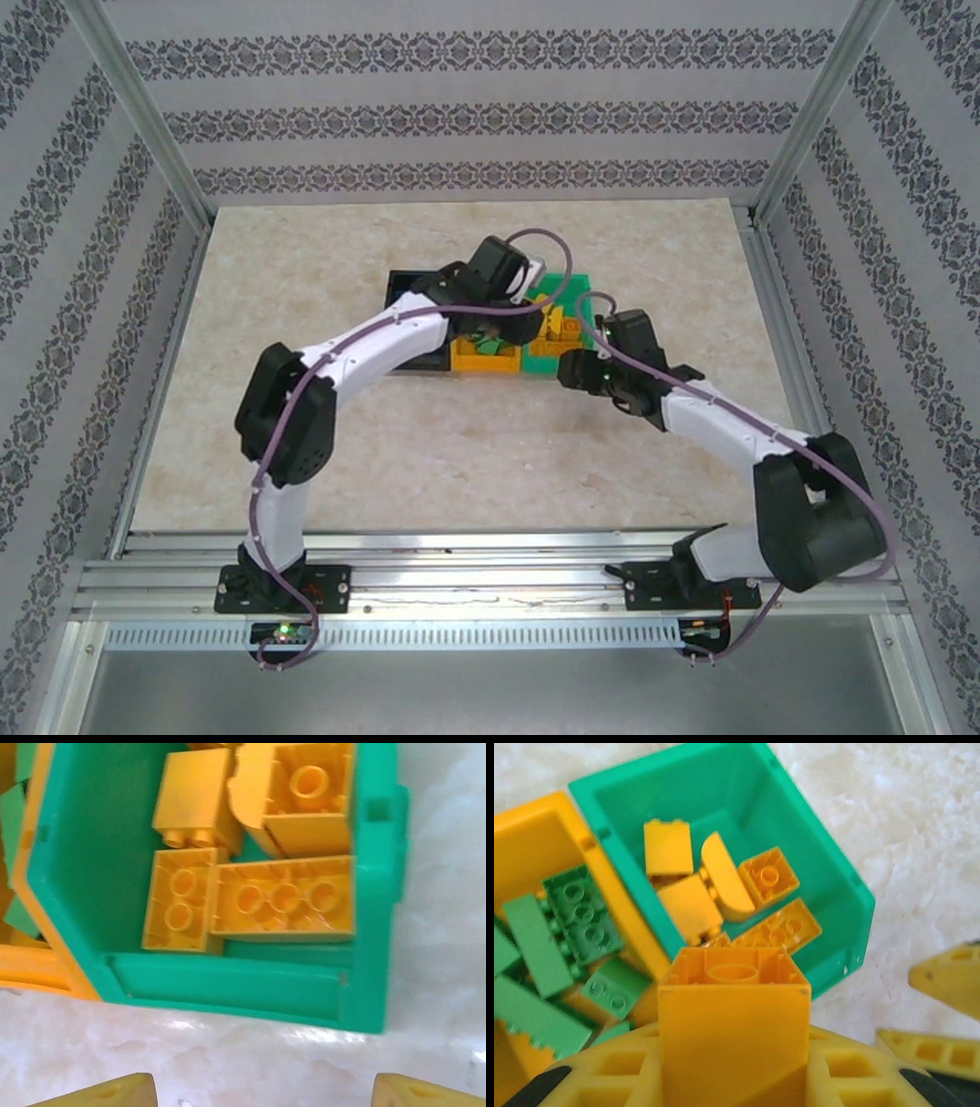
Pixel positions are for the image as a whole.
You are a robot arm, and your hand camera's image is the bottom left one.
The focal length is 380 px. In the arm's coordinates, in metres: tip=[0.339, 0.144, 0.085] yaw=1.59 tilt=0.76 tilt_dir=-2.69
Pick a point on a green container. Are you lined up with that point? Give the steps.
Green container: at (244, 984)
Going straight down, the gripper lands at: (328, 1068)
Offset right in the picture ≈ -0.020 m
Offset up in the picture ≈ 0.032 m
Picture right, in the arm's axes = (cos(yaw), sin(yaw)) = (cos(1.59), sin(1.59)) = (-0.019, 1.000)
Picture up, in the arm's axes = (-sin(yaw), cos(yaw)) = (-1.000, -0.019)
Move = offset right × picture right + offset up × picture up = -0.020 × (-0.019, 1.000) + 0.032 × (-1.000, -0.019) = (-0.032, -0.021) m
Goal = tip + move = (0.339, 0.144) + (-0.032, -0.021) = (0.307, 0.123) m
Distance to move = √((-0.032)² + (-0.021)²) = 0.038 m
Lined up (within 0.02 m)? 0.038 ≥ 0.02, so no
